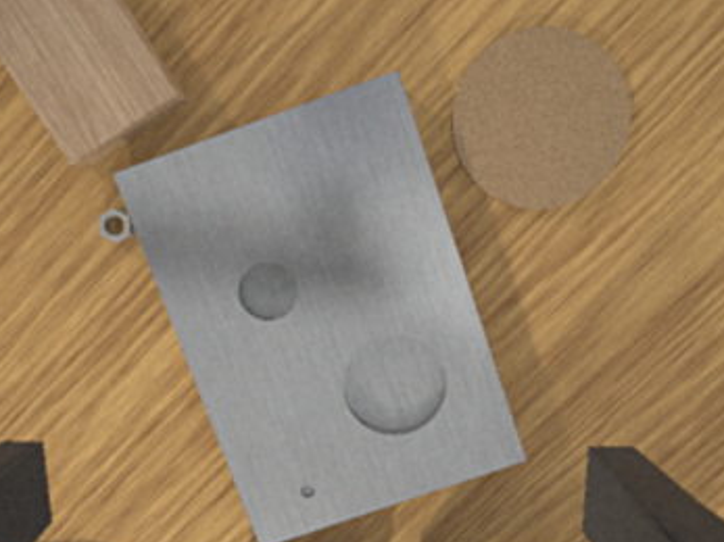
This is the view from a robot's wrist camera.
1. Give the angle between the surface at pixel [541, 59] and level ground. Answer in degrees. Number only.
0
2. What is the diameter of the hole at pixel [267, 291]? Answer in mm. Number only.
30
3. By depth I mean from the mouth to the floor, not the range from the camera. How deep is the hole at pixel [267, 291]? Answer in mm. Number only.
10
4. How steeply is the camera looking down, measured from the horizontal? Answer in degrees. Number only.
84
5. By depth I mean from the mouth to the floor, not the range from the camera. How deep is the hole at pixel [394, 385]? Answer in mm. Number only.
9
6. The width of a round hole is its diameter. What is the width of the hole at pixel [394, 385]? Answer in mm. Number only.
54
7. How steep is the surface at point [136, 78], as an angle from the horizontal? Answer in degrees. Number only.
0
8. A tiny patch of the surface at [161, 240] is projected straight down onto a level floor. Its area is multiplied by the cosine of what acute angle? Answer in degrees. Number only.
0
